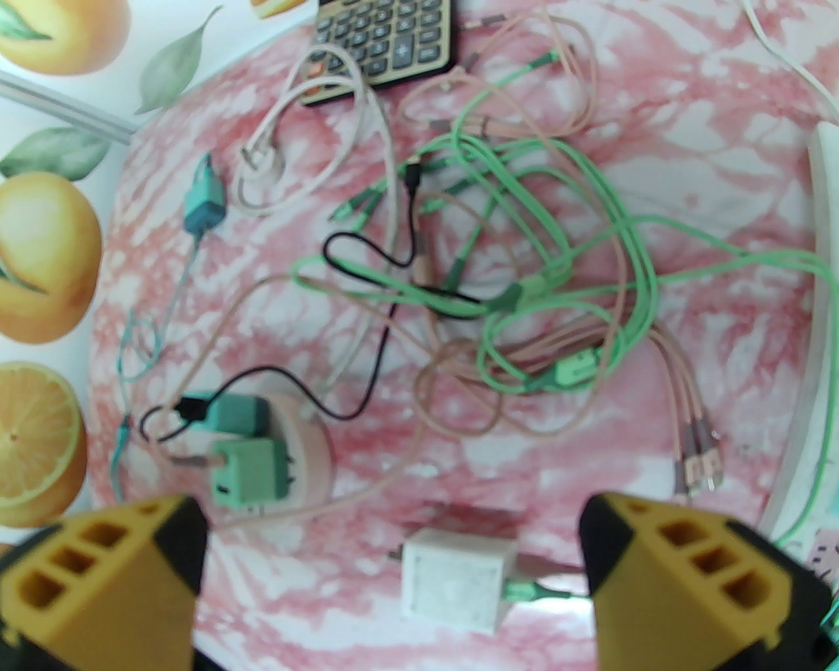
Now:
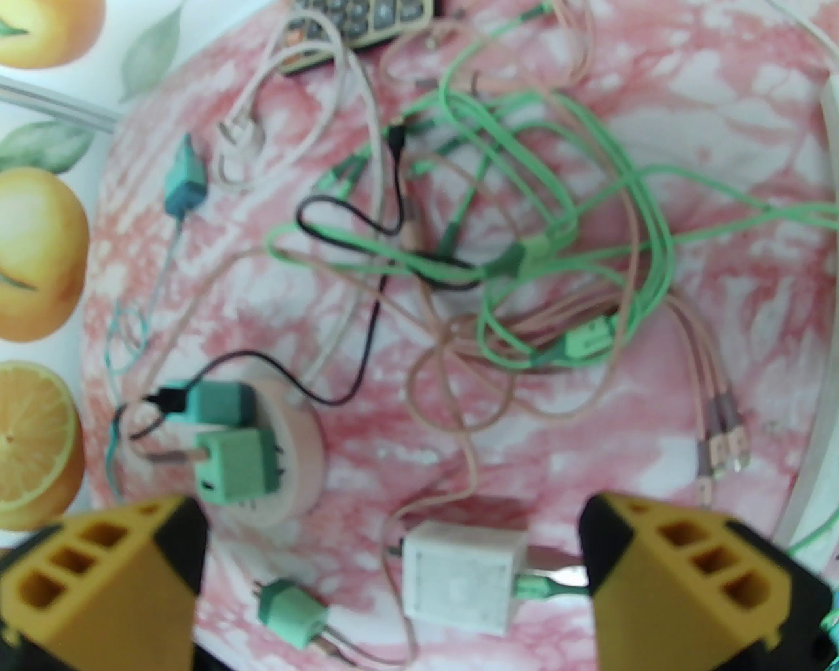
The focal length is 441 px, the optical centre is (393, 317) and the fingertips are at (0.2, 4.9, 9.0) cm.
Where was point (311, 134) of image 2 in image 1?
[330, 166]
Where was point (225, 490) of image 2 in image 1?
[240, 494]
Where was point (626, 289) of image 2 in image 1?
[612, 324]
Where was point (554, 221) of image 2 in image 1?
[551, 263]
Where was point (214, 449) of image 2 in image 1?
[231, 456]
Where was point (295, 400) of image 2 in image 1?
[307, 414]
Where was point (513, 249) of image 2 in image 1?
[512, 288]
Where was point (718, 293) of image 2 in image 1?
[698, 328]
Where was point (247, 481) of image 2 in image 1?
[260, 486]
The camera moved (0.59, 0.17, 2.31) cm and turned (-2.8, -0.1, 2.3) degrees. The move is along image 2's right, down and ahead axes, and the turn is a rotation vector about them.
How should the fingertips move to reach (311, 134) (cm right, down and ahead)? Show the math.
Same point in image 1: (330, 166)
Lens distortion: too large to triangulate
Depth ≈ 28.5 cm
Right of the camera ≈ -5.7 cm
Down from the camera ≈ -12.8 cm
Offset = (right, down, depth) - fingertips = (-5.7, -12.8, 28.5) - (0.2, 4.9, 9.0) = (-5.9, -17.7, 19.5) cm
Between the fingers? no
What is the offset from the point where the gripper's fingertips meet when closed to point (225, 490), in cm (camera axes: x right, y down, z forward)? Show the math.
Same point in image 1: (240, 494)
Lens distortion: too large to triangulate
Depth ≈ 20.6 cm
Right of the camera ≈ -8.9 cm
Down from the camera ≈ 9.2 cm
Offset = (right, down, depth) - fingertips = (-8.9, 9.2, 20.6) - (0.2, 4.9, 9.0) = (-9.1, 4.3, 11.6) cm
Between the fingers? no
